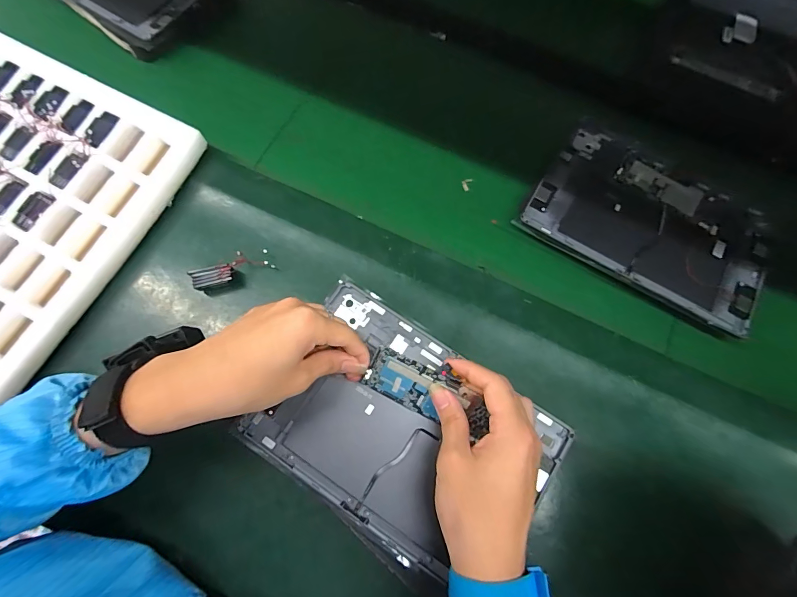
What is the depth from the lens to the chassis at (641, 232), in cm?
42.2
